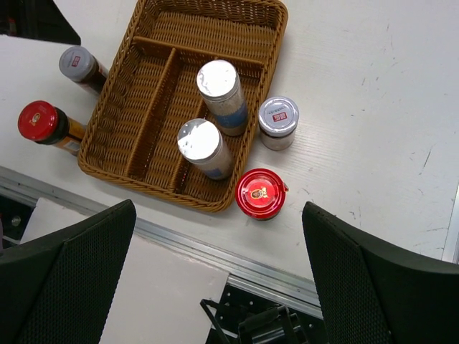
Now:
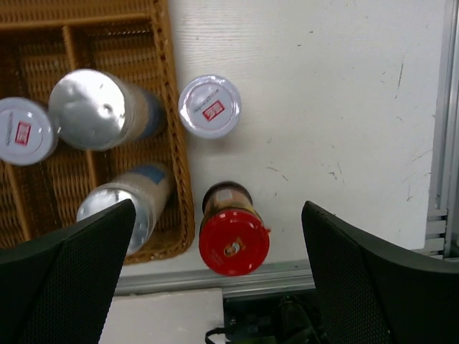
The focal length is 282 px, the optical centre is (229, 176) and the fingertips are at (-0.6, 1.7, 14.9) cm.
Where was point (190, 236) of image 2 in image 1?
[229, 200]
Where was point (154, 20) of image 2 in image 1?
[265, 67]
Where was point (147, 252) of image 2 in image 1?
[195, 200]
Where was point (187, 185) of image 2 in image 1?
[242, 167]
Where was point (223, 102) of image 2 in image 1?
[287, 114]
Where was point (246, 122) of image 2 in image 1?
[298, 151]
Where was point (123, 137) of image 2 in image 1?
[222, 101]
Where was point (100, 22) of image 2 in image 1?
[235, 60]
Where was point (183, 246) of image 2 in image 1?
[221, 206]
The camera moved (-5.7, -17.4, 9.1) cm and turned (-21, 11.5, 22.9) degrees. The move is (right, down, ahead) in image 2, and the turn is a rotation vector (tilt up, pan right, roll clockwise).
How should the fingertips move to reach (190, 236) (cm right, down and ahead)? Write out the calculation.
Same point in image 1: (229, 200)
Lens distortion: small
Corrected for the turn = (229, 200) rotated by (21, -11.5, -22.9) degrees = (160, 106)
Parallax in y = 106 - 236 = -130 px
Pixels from centre = 106 - 176 = -70 px
Depth = (focal length × move down - pixels from centre × move ahead) / parallax = (282 × (-17.4) - (-70) × 9.1) / (-130) = (-4906.8 - (-637)) / (-130) = -4269.8 / (-130) = 32.8 cm
Right of the camera = (x - centre x) × depth / focal length = (190 - 229) × 32.8 / 282 = -4.5 cm
Down from the camera = (y - centre y) × depth / focal length = (236 - 176) × 32.8 / 282 = 7.0 cm
From the fingertips = (right, down, depth) - fingertips = (-4.5, 7.0, 32.8) - (-0.6, 1.7, 14.9) = (-3.9, 5.3, 17.9) cm
If I closed now, would that point be between the fingertips? no
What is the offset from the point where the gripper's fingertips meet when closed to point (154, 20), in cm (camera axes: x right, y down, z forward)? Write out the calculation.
Same point in image 1: (265, 67)
Lens distortion: small
Corrected for the turn = (265, 67) rotated by (21, -11.5, -22.9) degrees = (129, -74)
Parallax in y = -74 - 20 = -94 px
Pixels from centre = -74 - 176 = -250 px
Depth = (focal length × move down - pixels from centre × move ahead) / parallax = (282 × (-17.4) - (-250) × 9.1) / (-94) = (-4906.8 - (-2275)) / (-94) = -2631.8 / (-94) = 28.0 cm
Right of the camera ≈ -7.6 cm
Down from the camera ≈ -15.7 cm
From the fingertips = (right, down, depth) - fingertips = (-7.6, -15.7, 28.0) - (-0.6, 1.7, 14.9) = (-7.0, -17.4, 13.1) cm
If I closed now, would that point be between the fingertips? no
